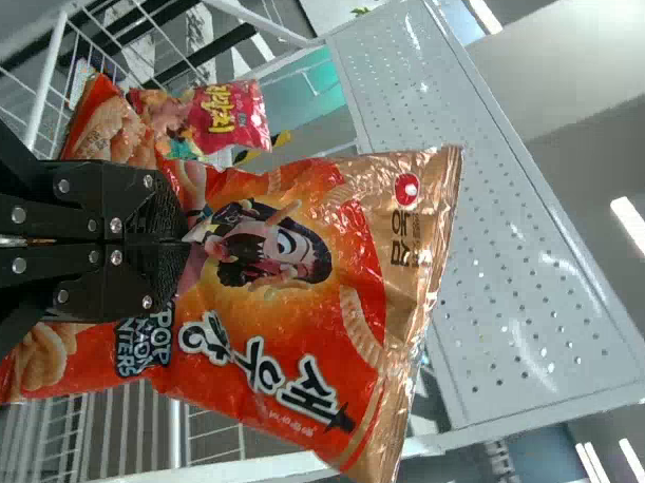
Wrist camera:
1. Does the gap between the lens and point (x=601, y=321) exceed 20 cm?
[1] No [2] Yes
[2]
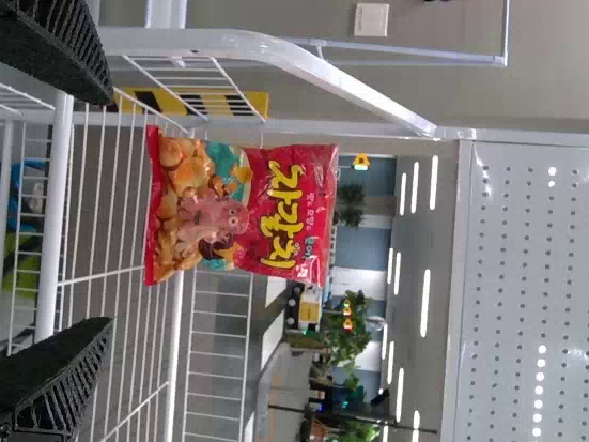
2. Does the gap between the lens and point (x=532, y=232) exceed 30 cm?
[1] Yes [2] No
[1]
